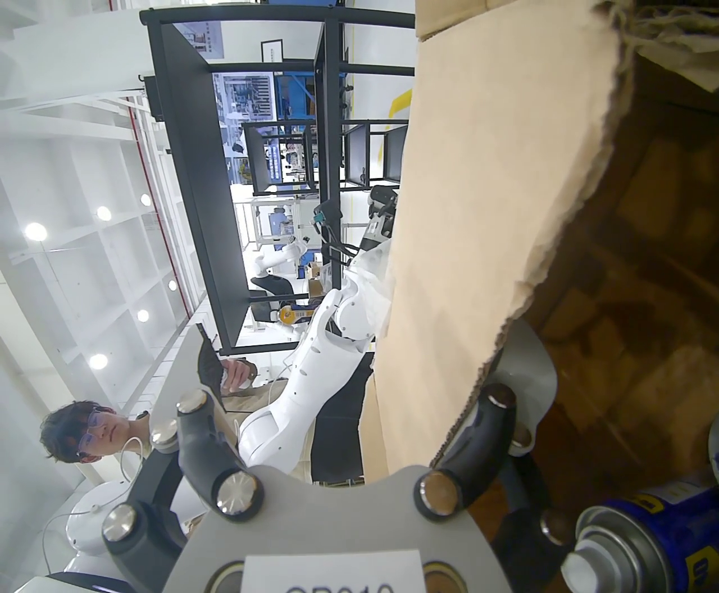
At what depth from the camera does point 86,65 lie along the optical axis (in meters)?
2.56

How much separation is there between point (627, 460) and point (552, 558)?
19.3 centimetres

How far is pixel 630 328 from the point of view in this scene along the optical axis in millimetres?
177

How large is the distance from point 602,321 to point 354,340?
1.078 ft

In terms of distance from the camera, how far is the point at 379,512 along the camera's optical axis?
0.06m

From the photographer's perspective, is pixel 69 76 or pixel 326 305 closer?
pixel 326 305

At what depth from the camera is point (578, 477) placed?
0.700 feet

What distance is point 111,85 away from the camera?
8.879ft

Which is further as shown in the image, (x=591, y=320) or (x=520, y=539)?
(x=591, y=320)

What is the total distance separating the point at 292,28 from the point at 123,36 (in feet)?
5.57

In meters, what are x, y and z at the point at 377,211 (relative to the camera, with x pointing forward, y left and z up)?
(0.490, -0.047, 0.156)

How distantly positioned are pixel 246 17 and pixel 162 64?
18.9 cm

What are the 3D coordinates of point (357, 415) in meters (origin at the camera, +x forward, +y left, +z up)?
(0.815, -0.018, -0.345)

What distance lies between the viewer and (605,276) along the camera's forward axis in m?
0.19

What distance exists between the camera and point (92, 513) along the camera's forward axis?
38.8 centimetres

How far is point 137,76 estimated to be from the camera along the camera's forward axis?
2687mm

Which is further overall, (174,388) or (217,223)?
(217,223)

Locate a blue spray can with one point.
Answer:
(647,534)
